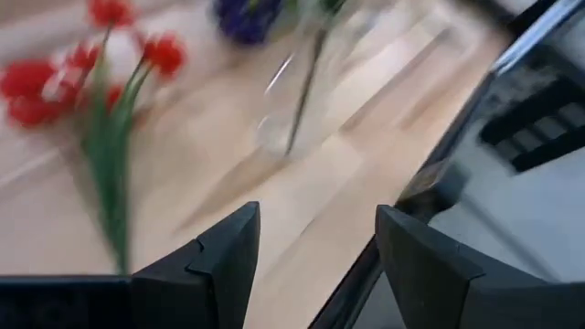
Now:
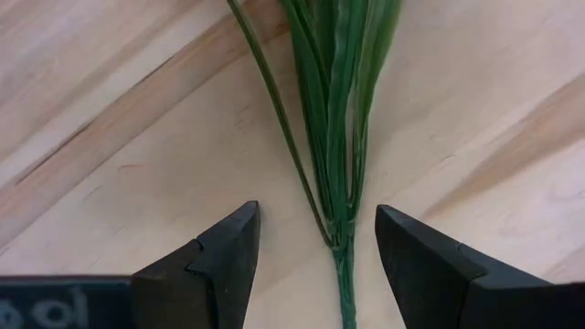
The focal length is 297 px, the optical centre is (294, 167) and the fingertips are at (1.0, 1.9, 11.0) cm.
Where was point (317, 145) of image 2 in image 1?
[106, 197]
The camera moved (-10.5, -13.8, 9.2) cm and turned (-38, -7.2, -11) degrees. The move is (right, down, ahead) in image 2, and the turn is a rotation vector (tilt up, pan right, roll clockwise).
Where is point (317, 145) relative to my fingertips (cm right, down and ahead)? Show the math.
In image 1: (106, 197)
Lens distortion: small
Corrected for the turn = (106, 197) rotated by (38, 7.2, 11) degrees = (141, -55)
Disparity in y = -55 - 145 = -200 px
Pixels from centre = -55 - 167 = -222 px
Depth = (focal length * move down - pixels from centre * move ahead) / disparity = (297 * (-13.8) - (-222) * 9.2) / (-200) = (-4098.6 - (-2042.4)) / (-200) = -2056.2 / (-200) = 10.3 cm
Right of the camera = (x - centre x) * depth / focal length = (317 - 294) * 10.3 / 297 = 0.8 cm
Down from the camera = (y - centre y) * depth / focal length = (145 - 167) * 10.3 / 297 = -0.8 cm
From the fingertips = (right, down, depth) - fingertips = (0.8, -0.8, 10.3) - (1.0, 1.9, 11.0) = (-0.2, -2.7, -0.7) cm
Is that point where the fingertips would close? no
